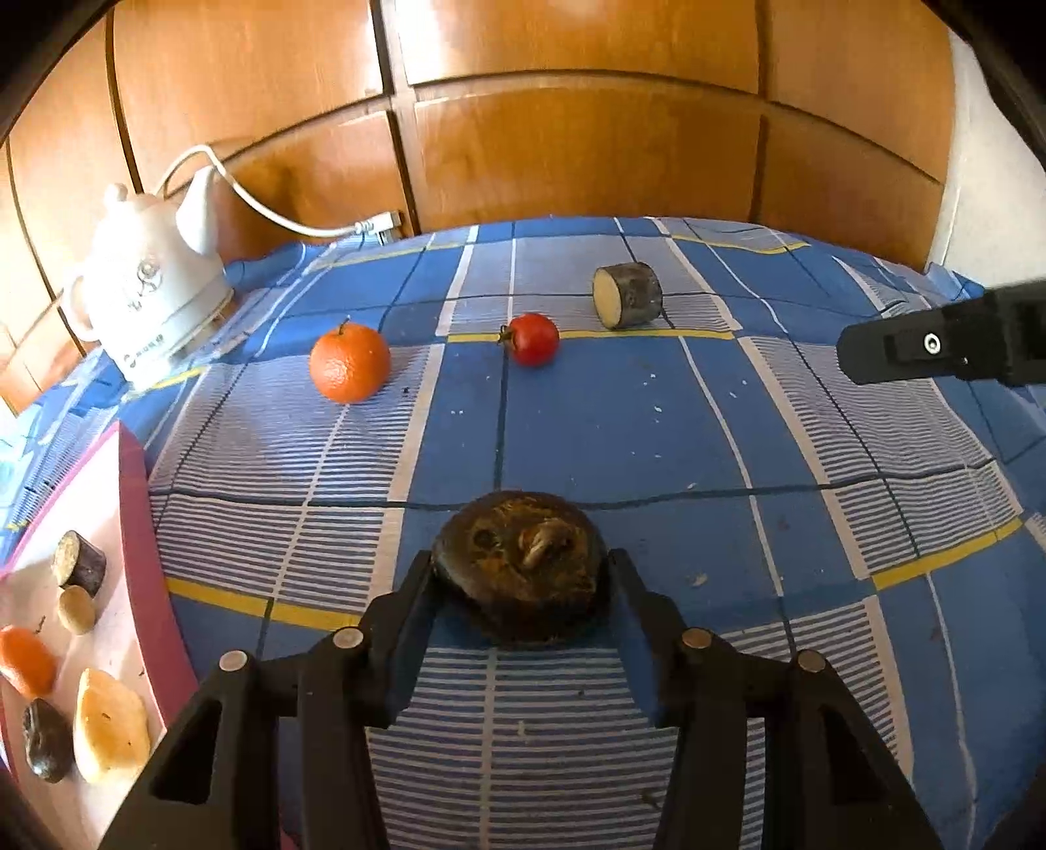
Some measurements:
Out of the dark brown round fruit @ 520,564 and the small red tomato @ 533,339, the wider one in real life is the dark brown round fruit.
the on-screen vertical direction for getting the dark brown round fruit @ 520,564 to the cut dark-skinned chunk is up
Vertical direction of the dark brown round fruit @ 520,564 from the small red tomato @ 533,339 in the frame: down
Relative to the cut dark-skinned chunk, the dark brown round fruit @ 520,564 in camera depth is closer.
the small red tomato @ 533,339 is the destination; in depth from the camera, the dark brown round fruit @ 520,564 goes farther
